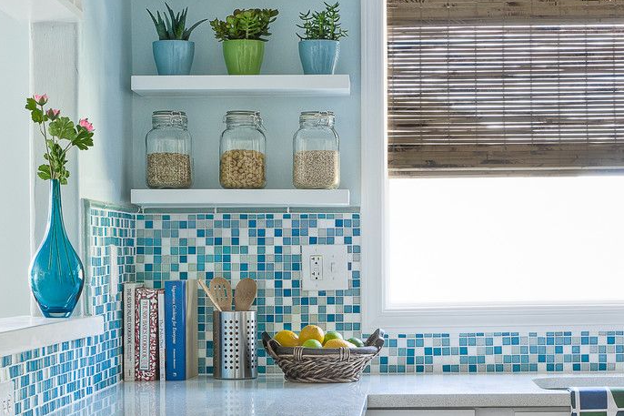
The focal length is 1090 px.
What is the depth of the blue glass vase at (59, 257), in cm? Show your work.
Edges: (57, 180), (56, 318)
Real size across the view ≈ 31.4 cm
Size in the image = sqrt((57 - 56)^2 + (318 - 180)^2) = 138 px
Distance = focal length * real size / size in the image = 1090 * 31.4 / 138 = 248.0 cm
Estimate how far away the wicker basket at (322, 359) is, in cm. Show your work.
Edges: (262, 344), (384, 341)
Real size across the view ≈ 34.1 cm
Size in the image = sqrt((384 - 262)^2 + (344 - 341)^2) = 122 px
Distance = focal length * real size / size in the image = 1090 * 34.1 / 122 = 304.7 cm
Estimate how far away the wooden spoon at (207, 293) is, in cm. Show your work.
Edges: (198, 279), (220, 311)
Real size across the view ≈ 11.8 cm
Size in the image = sqrt((220 - 198)^2 + (311 - 279)^2) = 39 px
Distance = focal length * real size / size in the image = 1090 * 11.8 / 39 = 329.8 cm
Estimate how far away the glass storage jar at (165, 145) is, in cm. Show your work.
Edges: (168, 110), (168, 189)
Real size across the view ≈ 24.1 cm
Size in the image = 189 - 110 = 79 px
Distance = focal length * real size / size in the image = 1090 * 24.1 / 79 = 332.5 cm
